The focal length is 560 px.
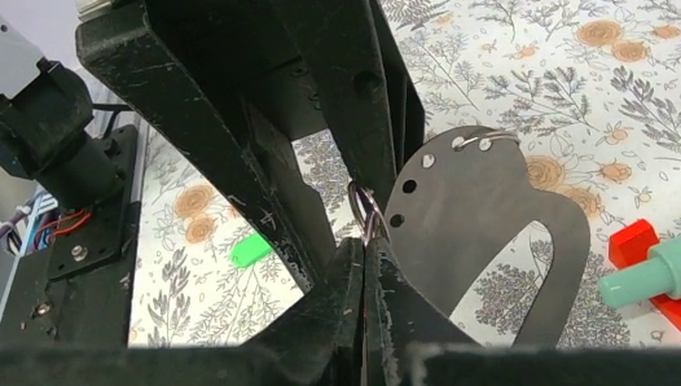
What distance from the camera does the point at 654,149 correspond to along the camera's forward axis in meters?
0.395

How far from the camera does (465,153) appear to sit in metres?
0.142

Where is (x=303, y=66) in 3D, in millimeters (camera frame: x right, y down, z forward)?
(-10, -35, 155)

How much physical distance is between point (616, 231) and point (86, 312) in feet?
1.355

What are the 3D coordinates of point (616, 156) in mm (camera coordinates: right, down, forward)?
(204, -27, 401)

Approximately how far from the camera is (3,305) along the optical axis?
1.672 ft

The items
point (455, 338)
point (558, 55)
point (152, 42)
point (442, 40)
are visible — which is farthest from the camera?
point (442, 40)

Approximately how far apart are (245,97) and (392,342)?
10.0 cm

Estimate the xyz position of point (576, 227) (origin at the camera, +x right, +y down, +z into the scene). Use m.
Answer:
(0.066, 0.009, 0.152)

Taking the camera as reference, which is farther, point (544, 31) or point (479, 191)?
point (544, 31)

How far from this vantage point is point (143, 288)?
1.543ft

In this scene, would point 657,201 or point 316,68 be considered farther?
point 657,201

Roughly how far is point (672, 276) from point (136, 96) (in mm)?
288

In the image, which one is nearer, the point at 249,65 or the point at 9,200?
the point at 249,65

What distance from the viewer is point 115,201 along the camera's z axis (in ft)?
1.800

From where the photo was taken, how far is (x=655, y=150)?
0.394 metres

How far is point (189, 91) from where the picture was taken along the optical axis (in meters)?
0.144

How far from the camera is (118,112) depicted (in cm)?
65.4

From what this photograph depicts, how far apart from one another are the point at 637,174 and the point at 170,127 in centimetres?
34.7

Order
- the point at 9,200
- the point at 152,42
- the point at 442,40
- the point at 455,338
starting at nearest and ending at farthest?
1. the point at 455,338
2. the point at 152,42
3. the point at 442,40
4. the point at 9,200

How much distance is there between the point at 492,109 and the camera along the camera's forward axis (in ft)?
1.571

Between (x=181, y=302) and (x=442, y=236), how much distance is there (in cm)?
33.9

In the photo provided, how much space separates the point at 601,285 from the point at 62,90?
449 millimetres
